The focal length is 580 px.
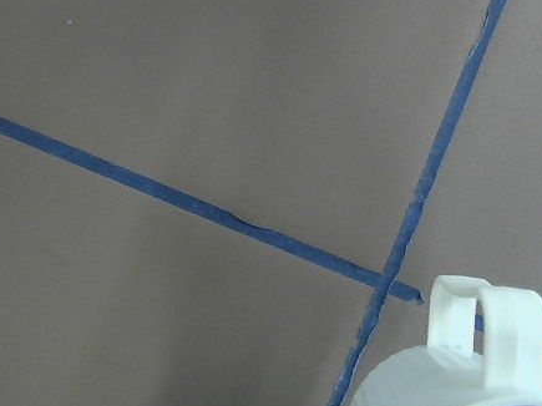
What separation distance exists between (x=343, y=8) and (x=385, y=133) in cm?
8.7

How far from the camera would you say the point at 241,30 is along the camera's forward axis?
1.253 feet

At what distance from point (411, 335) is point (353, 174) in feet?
0.37

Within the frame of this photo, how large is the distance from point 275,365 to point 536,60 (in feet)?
0.87

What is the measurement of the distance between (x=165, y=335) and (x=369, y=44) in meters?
0.23

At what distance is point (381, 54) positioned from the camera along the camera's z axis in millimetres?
378

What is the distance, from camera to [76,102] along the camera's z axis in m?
0.39

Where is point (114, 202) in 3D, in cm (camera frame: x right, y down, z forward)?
(-10.1, 0.0, 38.3)

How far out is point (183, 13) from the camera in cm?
38.4

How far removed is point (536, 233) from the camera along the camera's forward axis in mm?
373

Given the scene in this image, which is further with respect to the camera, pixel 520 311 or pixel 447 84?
pixel 447 84

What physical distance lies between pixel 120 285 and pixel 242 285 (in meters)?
0.08

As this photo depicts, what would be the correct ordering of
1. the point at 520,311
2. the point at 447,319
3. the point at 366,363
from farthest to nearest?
the point at 366,363
the point at 447,319
the point at 520,311

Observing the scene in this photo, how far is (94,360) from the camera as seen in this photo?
382 millimetres

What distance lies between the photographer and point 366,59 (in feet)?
1.24

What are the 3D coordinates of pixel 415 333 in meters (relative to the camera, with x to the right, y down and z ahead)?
(0.095, 0.086, 0.375)

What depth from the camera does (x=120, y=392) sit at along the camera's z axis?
1.249 feet

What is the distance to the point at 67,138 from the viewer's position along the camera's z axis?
0.39 m

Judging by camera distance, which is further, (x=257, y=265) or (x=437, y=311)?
(x=257, y=265)

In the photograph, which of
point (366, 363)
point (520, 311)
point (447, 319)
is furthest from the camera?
point (366, 363)

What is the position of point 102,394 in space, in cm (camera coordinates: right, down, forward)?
(-10.8, 12.4, 38.1)

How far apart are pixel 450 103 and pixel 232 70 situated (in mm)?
145

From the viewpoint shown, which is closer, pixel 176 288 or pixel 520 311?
pixel 520 311
